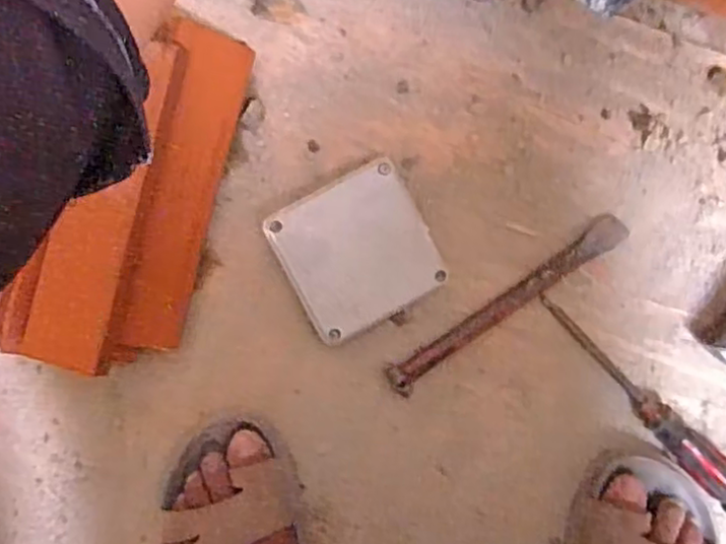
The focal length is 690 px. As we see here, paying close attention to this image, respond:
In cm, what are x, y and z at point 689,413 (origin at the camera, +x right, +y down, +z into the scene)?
(24.4, 10.6, 53.1)

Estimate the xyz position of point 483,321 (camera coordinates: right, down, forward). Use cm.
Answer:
(8.9, 3.6, 51.8)

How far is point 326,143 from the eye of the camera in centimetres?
52.0

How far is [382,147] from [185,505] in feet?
0.986

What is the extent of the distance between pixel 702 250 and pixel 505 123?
0.174 metres

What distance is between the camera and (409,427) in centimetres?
52.2

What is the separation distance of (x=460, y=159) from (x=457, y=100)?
43 millimetres

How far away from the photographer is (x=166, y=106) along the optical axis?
45.8 cm

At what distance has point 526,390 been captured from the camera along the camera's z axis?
52.2cm

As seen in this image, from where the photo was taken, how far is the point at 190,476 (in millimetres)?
508

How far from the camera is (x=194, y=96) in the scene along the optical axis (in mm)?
469

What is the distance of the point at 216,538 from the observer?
1.605 ft

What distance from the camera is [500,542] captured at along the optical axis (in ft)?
1.748

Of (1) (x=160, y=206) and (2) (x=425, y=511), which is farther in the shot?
(2) (x=425, y=511)

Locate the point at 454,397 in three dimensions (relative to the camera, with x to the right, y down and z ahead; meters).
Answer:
(0.068, 0.094, 0.523)

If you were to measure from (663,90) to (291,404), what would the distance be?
35.8 cm

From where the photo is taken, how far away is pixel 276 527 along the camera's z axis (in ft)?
1.663

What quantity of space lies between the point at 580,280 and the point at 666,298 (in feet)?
0.223

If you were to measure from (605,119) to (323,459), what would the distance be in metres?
0.326
